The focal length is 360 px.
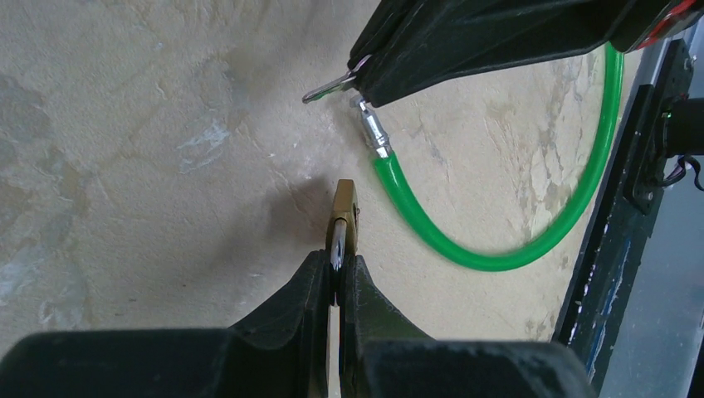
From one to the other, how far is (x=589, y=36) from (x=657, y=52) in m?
0.411

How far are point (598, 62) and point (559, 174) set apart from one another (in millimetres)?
115

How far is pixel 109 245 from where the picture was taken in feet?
0.424

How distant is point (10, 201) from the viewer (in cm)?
11.3

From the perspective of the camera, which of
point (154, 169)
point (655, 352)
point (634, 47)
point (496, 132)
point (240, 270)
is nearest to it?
point (634, 47)

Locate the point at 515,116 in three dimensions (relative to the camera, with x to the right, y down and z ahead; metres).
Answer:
(0.116, -0.061, 0.261)

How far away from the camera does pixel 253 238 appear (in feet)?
0.525

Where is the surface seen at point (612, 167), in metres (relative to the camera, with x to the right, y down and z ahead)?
(0.282, -0.036, 0.392)

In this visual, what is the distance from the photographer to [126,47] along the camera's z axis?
124 millimetres

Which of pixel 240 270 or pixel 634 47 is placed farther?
pixel 240 270

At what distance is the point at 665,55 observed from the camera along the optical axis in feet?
1.349

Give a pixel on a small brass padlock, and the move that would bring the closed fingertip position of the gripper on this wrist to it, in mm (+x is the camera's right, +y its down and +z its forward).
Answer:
[344,215], offset (2, -18, -4)

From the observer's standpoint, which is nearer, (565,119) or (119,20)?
(119,20)

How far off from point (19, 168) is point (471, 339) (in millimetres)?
264

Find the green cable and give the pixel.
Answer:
(498, 262)

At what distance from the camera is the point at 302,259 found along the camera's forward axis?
6.91 inches

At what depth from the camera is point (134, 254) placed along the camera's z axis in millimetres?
134

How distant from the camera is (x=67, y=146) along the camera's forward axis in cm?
11.9

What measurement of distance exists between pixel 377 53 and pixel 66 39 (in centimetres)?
10.1
